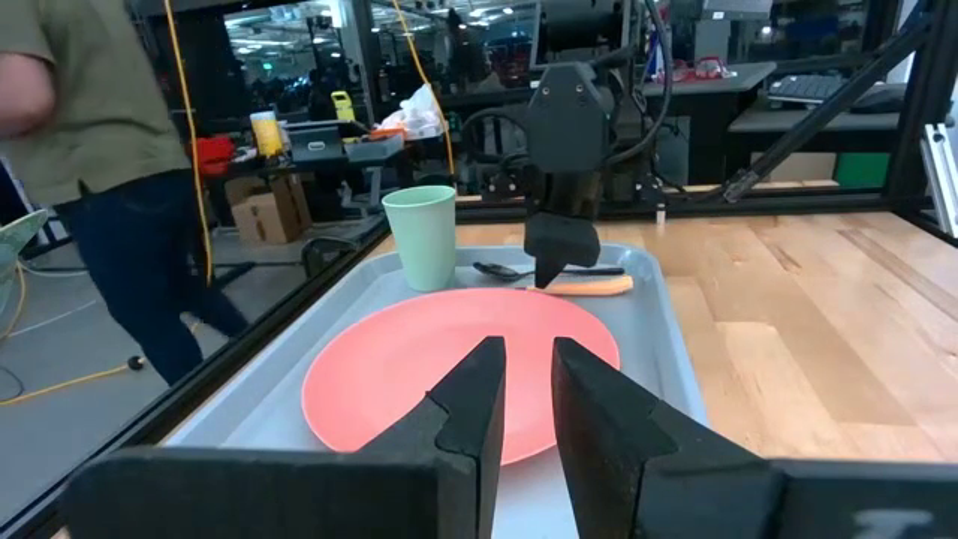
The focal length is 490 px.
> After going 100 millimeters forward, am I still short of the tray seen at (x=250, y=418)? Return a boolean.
true
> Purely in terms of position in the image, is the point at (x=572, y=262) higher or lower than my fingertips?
higher
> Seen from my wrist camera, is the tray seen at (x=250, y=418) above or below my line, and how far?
down 177 millimeters
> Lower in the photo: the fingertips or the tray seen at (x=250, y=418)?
the tray seen at (x=250, y=418)
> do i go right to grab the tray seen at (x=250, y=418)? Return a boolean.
false
